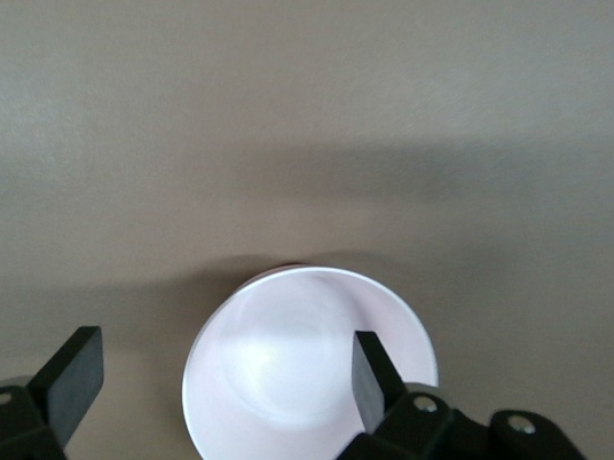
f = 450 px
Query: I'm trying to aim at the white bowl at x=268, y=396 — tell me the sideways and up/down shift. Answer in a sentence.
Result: Shift it 0.017 m to the right and 0.060 m down.
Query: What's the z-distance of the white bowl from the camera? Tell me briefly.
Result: About 0.246 m from the camera.
